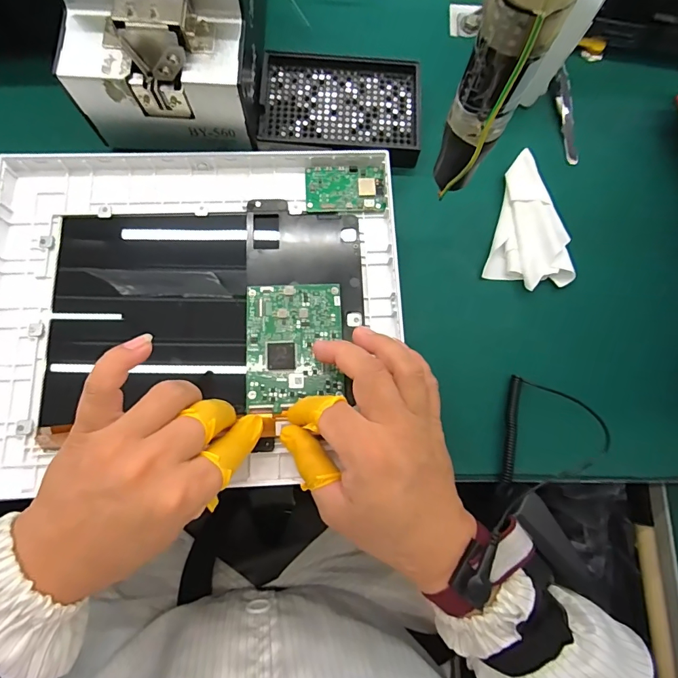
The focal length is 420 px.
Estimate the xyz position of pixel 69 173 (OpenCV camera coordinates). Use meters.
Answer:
(-0.217, -0.134, 0.333)

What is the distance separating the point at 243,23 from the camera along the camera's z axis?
292mm

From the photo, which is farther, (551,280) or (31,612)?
(551,280)

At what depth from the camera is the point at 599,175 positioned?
384 mm

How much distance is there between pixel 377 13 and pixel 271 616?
1.743 ft

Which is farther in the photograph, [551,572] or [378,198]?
[378,198]

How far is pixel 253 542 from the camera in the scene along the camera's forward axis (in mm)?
528

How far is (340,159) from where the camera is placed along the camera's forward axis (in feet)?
1.11

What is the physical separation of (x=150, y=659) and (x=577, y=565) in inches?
12.75

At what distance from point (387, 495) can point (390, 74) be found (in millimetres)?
354

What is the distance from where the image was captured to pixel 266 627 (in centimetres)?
30.3

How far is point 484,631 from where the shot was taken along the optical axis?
0.24m

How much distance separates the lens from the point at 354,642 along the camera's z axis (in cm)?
28.7

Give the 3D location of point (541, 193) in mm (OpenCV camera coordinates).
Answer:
(173, -124, 354)

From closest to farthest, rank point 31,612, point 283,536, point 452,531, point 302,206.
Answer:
point 31,612, point 452,531, point 302,206, point 283,536

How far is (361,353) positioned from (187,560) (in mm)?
328

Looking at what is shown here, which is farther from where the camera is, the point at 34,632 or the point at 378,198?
the point at 378,198

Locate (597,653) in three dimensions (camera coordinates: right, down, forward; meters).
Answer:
(0.149, 0.182, 0.243)

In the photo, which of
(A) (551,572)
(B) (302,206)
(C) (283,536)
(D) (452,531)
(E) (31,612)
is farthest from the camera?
(C) (283,536)

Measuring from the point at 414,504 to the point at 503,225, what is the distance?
244mm

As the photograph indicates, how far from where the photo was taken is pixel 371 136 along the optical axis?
356mm

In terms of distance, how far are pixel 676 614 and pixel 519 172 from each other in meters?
0.38

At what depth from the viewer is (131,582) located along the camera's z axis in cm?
42.9
